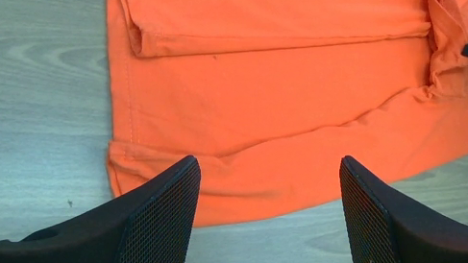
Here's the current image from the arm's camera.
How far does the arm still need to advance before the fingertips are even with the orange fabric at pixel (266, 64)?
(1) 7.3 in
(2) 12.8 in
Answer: 1
